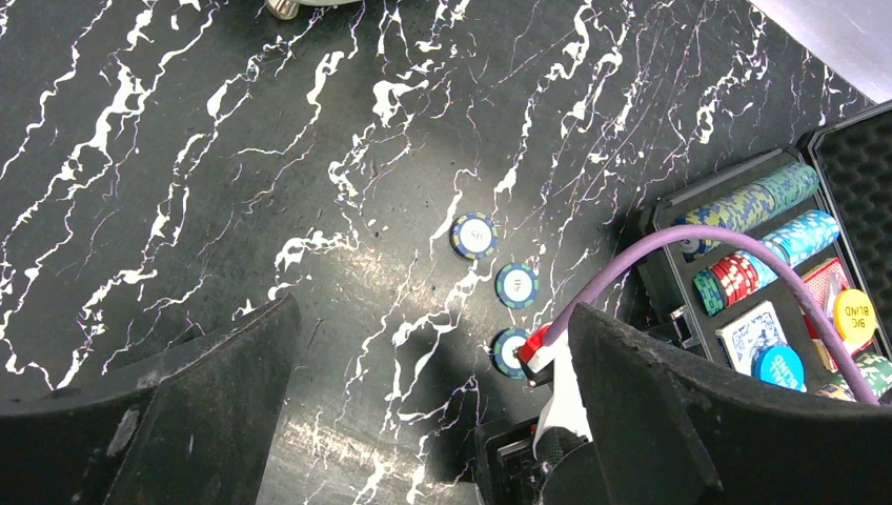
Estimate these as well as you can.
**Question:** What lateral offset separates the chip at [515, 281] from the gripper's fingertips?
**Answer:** Right by 7.0 cm

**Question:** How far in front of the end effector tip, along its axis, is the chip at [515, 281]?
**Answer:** 15.4 cm

